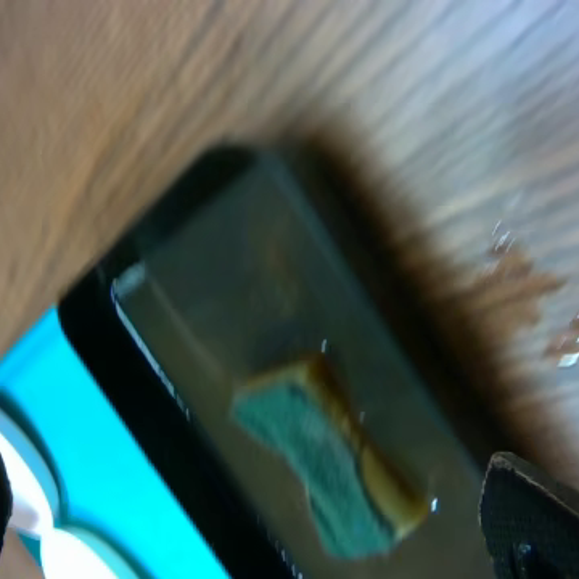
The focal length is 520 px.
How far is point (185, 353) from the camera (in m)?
0.300
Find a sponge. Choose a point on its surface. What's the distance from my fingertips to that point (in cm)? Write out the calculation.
Where the fingertips would meet: at (241, 479), depth ~ 9.5 cm
Sponge: at (288, 407), depth ~ 23.5 cm
Ahead = object depth - fingertip depth = 23.5 - 9.5 = 14.0 cm
Right of the fingertips ~ 2.1 cm
Down from the fingertips ~ 1.9 cm
Distance = sqrt(ahead**2 + right**2 + down**2) = sqrt(14.0**2 + 2.1**2 + 1.9**2) = 14.3 cm
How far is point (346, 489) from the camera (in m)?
0.236
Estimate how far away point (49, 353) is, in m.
0.398
